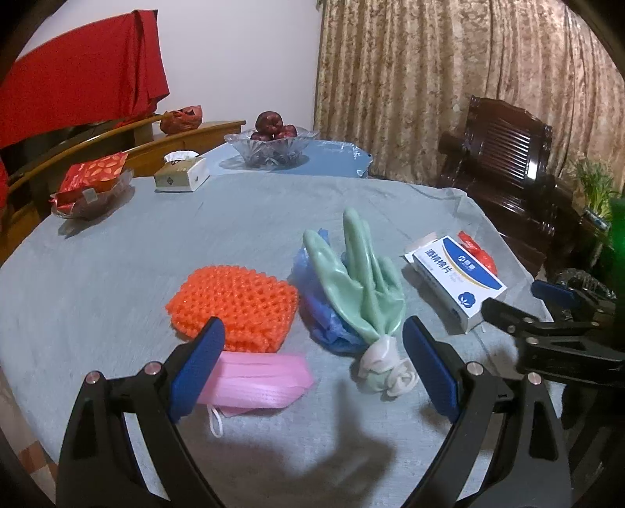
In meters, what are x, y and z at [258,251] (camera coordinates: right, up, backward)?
(-0.070, 0.006, -0.295)

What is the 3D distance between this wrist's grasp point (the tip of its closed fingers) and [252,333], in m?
0.058

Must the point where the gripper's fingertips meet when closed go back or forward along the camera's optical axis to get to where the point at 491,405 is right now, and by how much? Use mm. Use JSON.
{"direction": "back", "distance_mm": 84}

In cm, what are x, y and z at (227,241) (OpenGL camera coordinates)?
(-11.8, 2.1, -31.3)

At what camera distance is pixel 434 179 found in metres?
1.864

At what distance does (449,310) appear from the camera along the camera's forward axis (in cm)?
21.9

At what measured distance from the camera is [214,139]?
1.158 metres

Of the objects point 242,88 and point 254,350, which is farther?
point 242,88

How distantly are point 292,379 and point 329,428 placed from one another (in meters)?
0.046

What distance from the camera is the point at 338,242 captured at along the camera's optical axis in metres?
0.314

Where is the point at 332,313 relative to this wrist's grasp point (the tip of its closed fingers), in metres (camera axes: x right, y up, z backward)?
(0.013, -0.007, -0.043)

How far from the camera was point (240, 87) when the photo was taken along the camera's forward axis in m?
1.452

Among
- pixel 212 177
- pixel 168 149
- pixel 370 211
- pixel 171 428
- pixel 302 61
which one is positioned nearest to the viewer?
pixel 171 428

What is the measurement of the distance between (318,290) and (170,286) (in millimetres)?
174

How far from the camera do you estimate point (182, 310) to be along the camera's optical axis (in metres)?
0.172

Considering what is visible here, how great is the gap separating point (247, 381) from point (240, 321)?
0.159 feet

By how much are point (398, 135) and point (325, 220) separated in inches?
77.56

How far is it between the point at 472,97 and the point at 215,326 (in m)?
2.000

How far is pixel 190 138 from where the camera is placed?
3.403 feet

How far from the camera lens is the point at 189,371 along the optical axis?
7.3 cm

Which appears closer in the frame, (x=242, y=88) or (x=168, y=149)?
(x=168, y=149)

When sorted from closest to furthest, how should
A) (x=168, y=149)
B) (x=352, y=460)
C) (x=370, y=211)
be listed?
(x=352, y=460)
(x=370, y=211)
(x=168, y=149)

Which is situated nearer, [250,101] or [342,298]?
[342,298]

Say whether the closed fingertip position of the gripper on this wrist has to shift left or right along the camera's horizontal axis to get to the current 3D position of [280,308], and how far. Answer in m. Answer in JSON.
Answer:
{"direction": "left", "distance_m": 0.026}

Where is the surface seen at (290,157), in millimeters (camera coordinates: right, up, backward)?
(-62, 261, -593)

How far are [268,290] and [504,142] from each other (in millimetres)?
1887

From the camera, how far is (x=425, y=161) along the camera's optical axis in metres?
1.841
